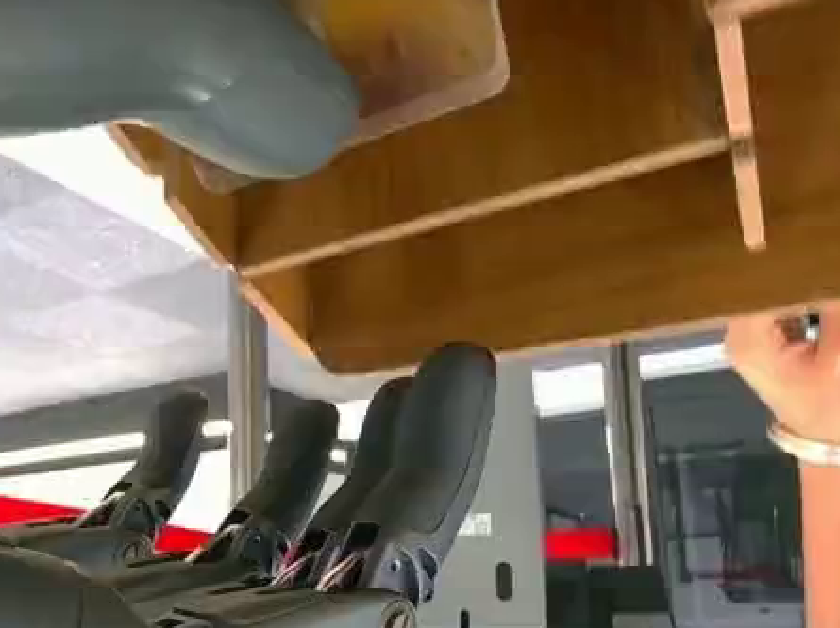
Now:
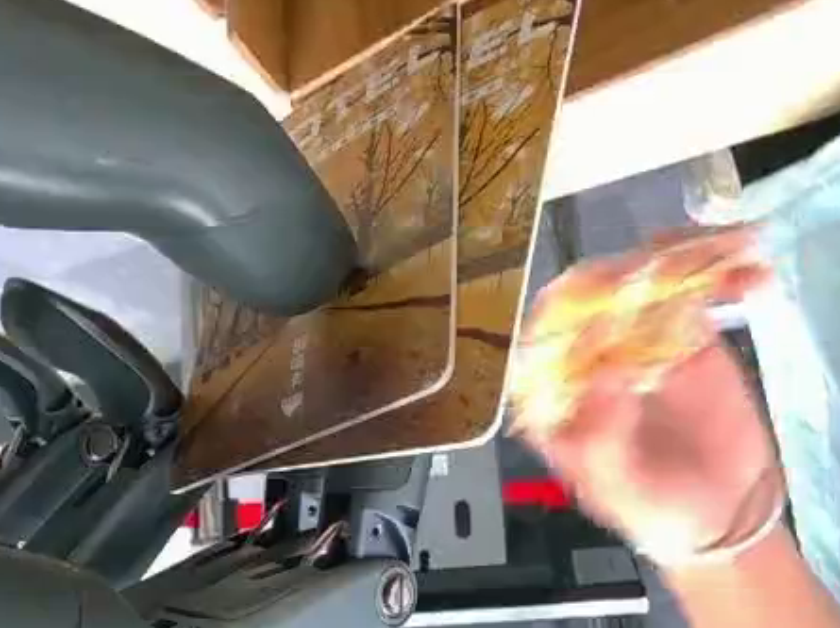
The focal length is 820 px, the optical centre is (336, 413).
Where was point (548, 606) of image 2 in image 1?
out of view
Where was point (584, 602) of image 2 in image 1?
out of view
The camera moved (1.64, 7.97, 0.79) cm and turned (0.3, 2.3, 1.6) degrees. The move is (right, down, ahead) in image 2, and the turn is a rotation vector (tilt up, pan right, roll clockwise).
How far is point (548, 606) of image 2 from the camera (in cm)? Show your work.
Match in image 1: out of view, so can't triangulate
Depth ≈ 96.1 cm
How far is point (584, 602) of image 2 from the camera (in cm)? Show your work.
Match in image 1: out of view, so can't triangulate
Depth ≈ 95.3 cm
